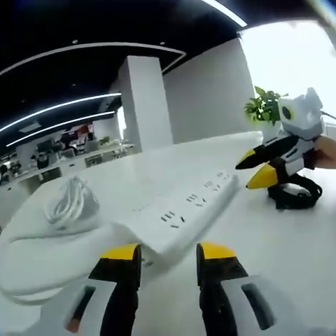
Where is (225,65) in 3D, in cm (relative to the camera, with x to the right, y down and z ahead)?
(102.1, -182.1, 201.2)

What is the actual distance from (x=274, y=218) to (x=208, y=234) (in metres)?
0.088

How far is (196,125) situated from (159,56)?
1.712m

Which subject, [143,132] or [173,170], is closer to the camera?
[173,170]

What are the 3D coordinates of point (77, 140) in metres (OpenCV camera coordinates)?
(-2.729, -0.877, 3.873)

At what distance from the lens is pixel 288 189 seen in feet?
0.594

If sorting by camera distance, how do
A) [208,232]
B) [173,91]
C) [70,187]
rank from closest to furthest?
[208,232], [70,187], [173,91]

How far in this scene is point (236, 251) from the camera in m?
0.112

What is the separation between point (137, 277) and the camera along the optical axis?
0.071 metres

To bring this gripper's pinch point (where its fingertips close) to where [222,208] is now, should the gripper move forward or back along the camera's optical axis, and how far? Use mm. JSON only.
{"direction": "forward", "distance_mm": 68}

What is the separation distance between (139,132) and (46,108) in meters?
3.158

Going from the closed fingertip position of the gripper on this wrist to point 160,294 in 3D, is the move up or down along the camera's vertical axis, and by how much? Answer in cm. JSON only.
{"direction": "down", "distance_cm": 3.9}

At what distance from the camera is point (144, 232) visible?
11.7cm

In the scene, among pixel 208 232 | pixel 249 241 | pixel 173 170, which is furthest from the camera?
pixel 173 170

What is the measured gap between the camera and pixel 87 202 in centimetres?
21.3

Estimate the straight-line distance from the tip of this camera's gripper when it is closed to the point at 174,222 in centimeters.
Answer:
1.9

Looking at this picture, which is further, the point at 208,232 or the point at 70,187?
the point at 70,187

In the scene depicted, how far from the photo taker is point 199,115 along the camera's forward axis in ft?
9.211

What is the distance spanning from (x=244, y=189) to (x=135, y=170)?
0.360m

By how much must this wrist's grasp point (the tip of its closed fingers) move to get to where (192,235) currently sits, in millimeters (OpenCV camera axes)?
(31, 11, 16)

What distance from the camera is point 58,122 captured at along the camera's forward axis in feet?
12.407

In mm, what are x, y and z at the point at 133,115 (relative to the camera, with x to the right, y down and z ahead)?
(-613, -949, 2486)

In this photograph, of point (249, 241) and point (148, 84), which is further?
point (148, 84)

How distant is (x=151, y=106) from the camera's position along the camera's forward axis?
2532 millimetres

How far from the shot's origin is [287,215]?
0.136 meters

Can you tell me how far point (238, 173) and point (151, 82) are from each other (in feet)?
9.070

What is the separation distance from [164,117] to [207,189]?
2692 millimetres
